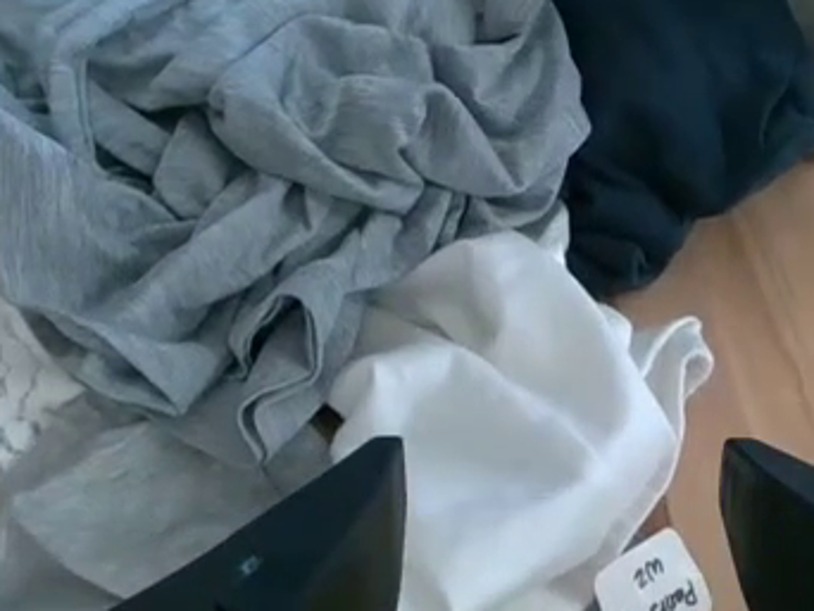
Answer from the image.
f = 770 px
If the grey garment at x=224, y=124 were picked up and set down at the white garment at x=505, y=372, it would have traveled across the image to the right.
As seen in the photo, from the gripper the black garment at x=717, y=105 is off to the right.
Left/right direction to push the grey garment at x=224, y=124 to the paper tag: right.
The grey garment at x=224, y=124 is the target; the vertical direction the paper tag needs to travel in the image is up.
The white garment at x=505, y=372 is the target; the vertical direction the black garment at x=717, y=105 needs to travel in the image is down.
